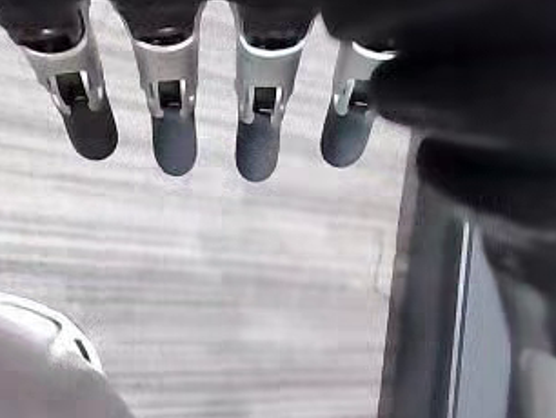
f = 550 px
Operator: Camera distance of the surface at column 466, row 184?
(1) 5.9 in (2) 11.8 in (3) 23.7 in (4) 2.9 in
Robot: 4
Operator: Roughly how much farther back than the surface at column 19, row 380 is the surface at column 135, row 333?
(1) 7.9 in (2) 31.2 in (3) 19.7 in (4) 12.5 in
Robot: 3
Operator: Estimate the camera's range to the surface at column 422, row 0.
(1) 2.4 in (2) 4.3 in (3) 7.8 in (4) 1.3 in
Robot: 1
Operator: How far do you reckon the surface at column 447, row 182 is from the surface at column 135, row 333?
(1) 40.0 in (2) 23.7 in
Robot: 2
